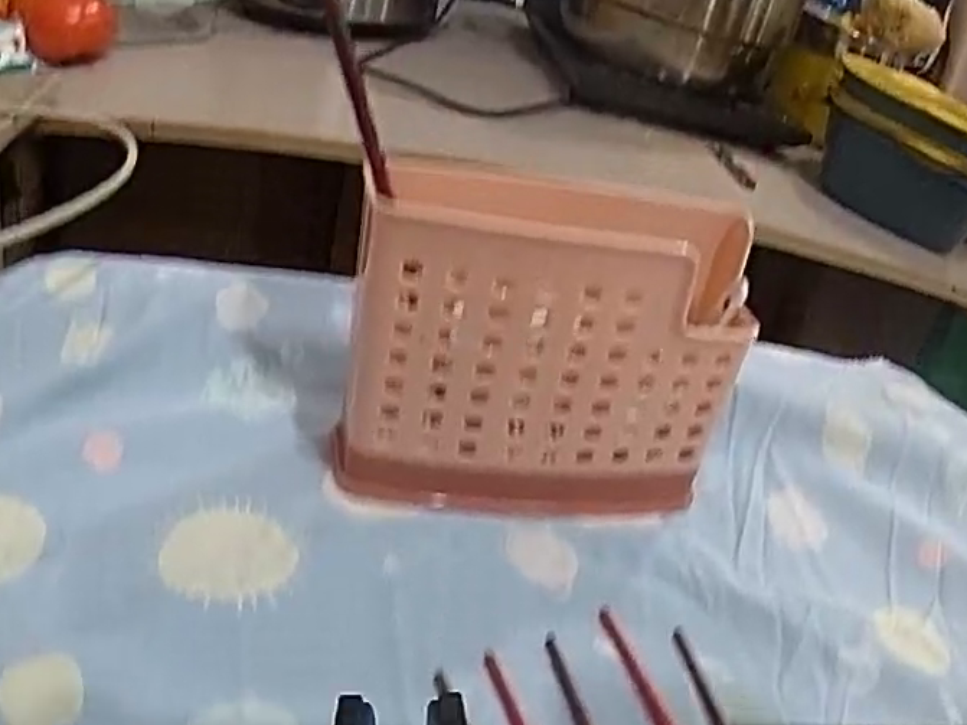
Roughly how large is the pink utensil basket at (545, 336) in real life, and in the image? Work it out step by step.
Physical size ≈ 16.1 cm
Edge pixels: (528, 513), (571, 182)
Size in pixels = √((571 − 528)² + (513 − 182)²) = 334 px
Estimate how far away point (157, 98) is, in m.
0.693
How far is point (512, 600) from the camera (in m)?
0.385
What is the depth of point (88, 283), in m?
0.498
